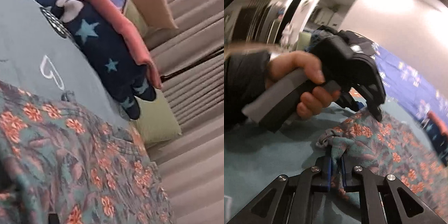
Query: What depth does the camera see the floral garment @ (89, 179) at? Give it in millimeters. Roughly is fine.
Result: 181
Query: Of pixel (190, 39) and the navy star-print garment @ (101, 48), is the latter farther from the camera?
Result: No
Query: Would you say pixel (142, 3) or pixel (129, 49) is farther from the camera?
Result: pixel (142, 3)
